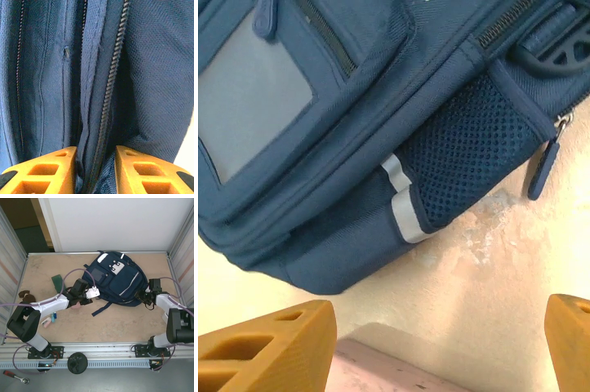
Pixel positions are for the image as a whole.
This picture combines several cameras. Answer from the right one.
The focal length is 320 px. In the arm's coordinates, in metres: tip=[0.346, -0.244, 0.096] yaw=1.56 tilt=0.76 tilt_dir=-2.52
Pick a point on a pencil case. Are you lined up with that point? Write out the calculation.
Pencil case: at (391, 364)
Where the gripper would land if lowered straight down: (516, 283)
Offset right in the picture ≈ -0.073 m
Offset up in the picture ≈ -0.049 m
Picture right, in the arm's axes = (cos(yaw), sin(yaw)) = (cos(1.56), sin(1.56)) = (0.011, 1.000)
Picture up, in the arm's axes = (-sin(yaw), cos(yaw)) = (-1.000, 0.011)
Move = offset right × picture right + offset up × picture up = -0.073 × (0.011, 1.000) + (-0.049) × (-1.000, 0.011) = (0.048, -0.074) m
New position = tip + move = (0.346, -0.244) + (0.048, -0.074) = (0.394, -0.318) m
Distance to move = √(0.048² + (-0.074)²) = 0.088 m
Lined up (within 0.02 m)? 0.088 ≥ 0.02, so no
